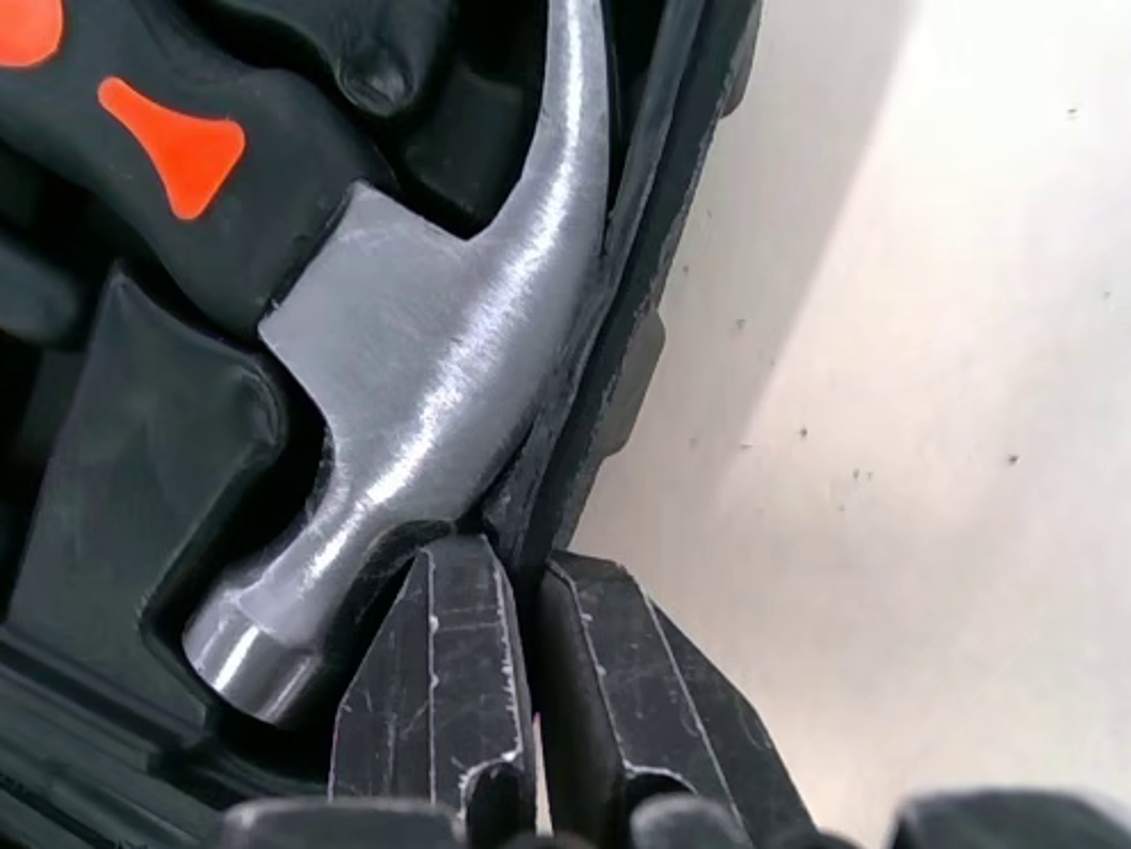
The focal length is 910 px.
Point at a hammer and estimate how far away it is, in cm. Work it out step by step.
Position in the image: (441, 343)
Edge pixels: (195, 669), (604, 69)
Apparent size = √((604 - 195)² + (669 - 69)²) = 726 px
Physical size ≈ 8.3 cm
Distance from the camera = focal length × physical size / apparent size = 910 × 8.3 / 726 = 10.4 cm
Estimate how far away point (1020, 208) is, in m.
0.112
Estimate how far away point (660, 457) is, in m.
0.122
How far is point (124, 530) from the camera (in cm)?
11.6
